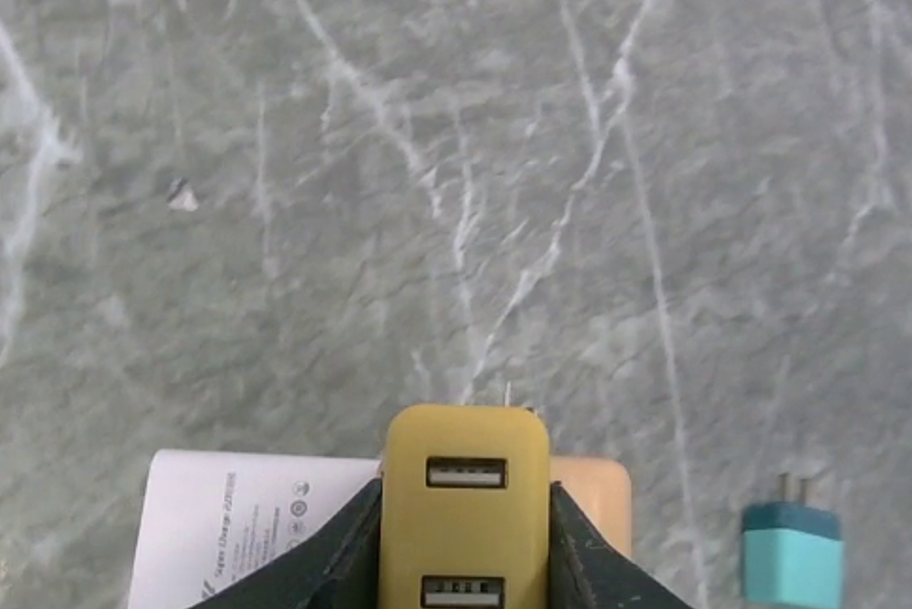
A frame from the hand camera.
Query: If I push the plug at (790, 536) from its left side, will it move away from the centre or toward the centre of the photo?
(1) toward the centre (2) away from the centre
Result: (2) away from the centre
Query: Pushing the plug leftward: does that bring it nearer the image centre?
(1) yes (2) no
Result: (1) yes
